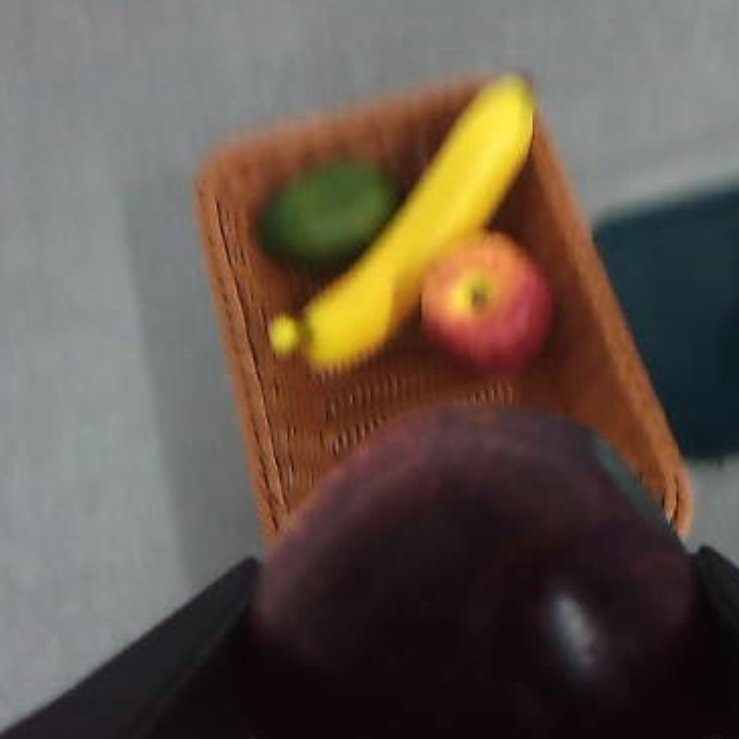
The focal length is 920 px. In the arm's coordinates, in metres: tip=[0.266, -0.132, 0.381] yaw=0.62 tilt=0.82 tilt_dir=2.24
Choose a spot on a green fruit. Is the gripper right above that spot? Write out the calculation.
Green fruit: at (339, 205)
Spot straight below the gripper: (490, 580)
Error right in the image ~ -0.094 m
Error up in the image ~ 0.268 m
Image right, in the arm's axes = (cos(yaw), sin(yaw)) = (cos(0.62), sin(0.62)) = (0.814, 0.581)
Image up, in the arm's axes = (-sin(yaw), cos(yaw)) = (-0.581, 0.814)
Move = error right * image right + error up * image up = -0.094 * (0.814, 0.581) + 0.268 * (-0.581, 0.814) = (-0.232, 0.164) m
New position = tip + move = (0.266, -0.132) + (-0.232, 0.164) = (0.034, 0.032) m
Length of the move = sqrt((-0.232)**2 + 0.164**2) = 0.284 m
Lined up (within 0.02 m)? 0.284 >= 0.02, so no
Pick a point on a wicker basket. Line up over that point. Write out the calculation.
Wicker basket: at (302, 418)
Spot straight below the gripper: (490, 580)
Error right in the image ~ -0.114 m
Error up in the image ~ 0.161 m
Image right, in the arm's axes = (cos(yaw), sin(yaw)) = (cos(0.62), sin(0.62)) = (0.814, 0.581)
Image up, in the arm's axes = (-sin(yaw), cos(yaw)) = (-0.581, 0.814)
Move = error right * image right + error up * image up = -0.114 * (0.814, 0.581) + 0.161 * (-0.581, 0.814) = (-0.186, 0.065) m
New position = tip + move = (0.266, -0.132) + (-0.186, 0.065) = (0.080, -0.067) m
Length of the move = sqrt((-0.186)**2 + 0.065**2) = 0.197 m
Lined up already (within 0.02 m)? 0.197 >= 0.02, so no
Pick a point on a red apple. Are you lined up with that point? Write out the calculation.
Red apple: at (488, 298)
Spot straight below the gripper: (490, 580)
Error right in the image ~ -0.012 m
Error up in the image ~ 0.202 m
Image right, in the arm's axes = (cos(yaw), sin(yaw)) = (cos(0.62), sin(0.62)) = (0.814, 0.581)
Image up, in the arm's axes = (-sin(yaw), cos(yaw)) = (-0.581, 0.814)
Move = error right * image right + error up * image up = -0.012 * (0.814, 0.581) + 0.202 * (-0.581, 0.814) = (-0.127, 0.157) m
New position = tip + move = (0.266, -0.132) + (-0.127, 0.157) = (0.139, 0.025) m
Length of the move = sqrt((-0.127)**2 + 0.157**2) = 0.202 m
Lined up (within 0.02 m)? 0.202 >= 0.02, so no
